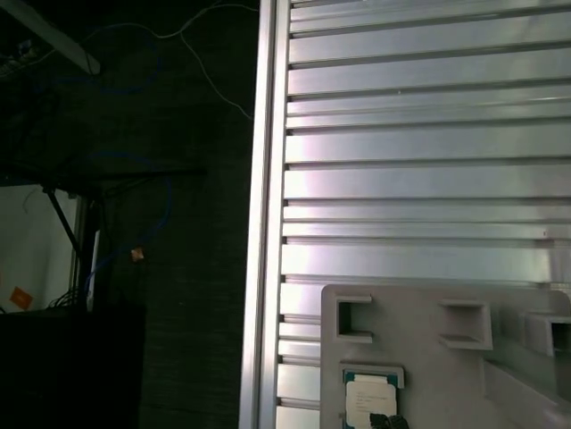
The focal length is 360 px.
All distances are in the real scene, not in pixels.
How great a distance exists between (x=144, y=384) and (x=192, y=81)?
1119mm

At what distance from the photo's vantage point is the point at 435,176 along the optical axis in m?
0.354

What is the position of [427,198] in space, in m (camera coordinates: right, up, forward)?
(0.143, 0.021, 0.354)

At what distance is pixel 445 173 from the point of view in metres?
0.354

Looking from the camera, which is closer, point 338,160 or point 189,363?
point 338,160

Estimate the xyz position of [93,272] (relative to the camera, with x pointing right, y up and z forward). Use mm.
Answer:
(-676, -184, 1234)

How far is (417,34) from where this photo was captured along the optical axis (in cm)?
35.6

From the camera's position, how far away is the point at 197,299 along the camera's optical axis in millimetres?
1241

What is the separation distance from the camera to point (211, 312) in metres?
1.234

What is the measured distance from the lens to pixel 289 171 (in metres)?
0.361

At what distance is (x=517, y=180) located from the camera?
0.349m

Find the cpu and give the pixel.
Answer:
(370,393)

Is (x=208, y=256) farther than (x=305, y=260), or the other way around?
(x=208, y=256)

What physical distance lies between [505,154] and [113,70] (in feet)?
4.840

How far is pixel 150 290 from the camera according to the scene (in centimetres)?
125.3

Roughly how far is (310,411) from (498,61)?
0.398 meters

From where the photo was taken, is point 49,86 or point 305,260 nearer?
point 305,260

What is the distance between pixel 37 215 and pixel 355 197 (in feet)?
4.083
